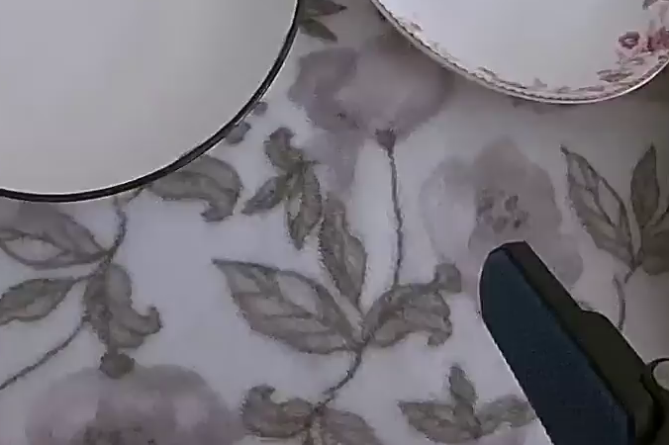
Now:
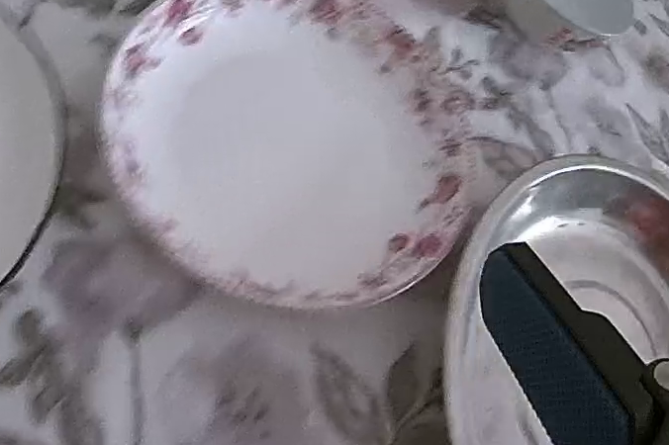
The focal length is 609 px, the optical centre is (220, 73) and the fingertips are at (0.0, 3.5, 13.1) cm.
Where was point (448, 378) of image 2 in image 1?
out of view
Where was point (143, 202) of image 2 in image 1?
[386, 4]
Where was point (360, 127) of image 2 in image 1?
out of view
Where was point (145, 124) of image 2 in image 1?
out of view
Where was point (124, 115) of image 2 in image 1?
out of view
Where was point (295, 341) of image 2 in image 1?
[546, 141]
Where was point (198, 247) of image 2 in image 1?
[446, 47]
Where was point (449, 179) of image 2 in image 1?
out of view
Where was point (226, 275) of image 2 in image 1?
[478, 71]
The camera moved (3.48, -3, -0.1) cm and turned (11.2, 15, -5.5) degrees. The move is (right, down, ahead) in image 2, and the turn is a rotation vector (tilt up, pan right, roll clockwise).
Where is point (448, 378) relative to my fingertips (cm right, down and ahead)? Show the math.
In image 1: out of view, so can't triangulate
Depth by eye: about 20.3 cm
Right of the camera: about 8.9 cm
Down from the camera: about 11.9 cm
Offset = (right, down, depth) - fingertips = (8.9, 11.9, 20.3) - (0.0, 3.5, 13.1) = (8.9, 8.4, 7.2) cm
Between the fingers? no
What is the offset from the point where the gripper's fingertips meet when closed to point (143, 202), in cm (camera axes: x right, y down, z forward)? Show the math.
In image 1: (386, 4)
Lens distortion: too large to triangulate
Depth by eye: about 24.4 cm
Right of the camera: about -3.2 cm
Down from the camera: about 5.3 cm
Offset = (right, down, depth) - fingertips = (-3.2, 5.3, 24.4) - (0.0, 3.5, 13.1) = (-3.2, 1.8, 11.3) cm
Between the fingers? no
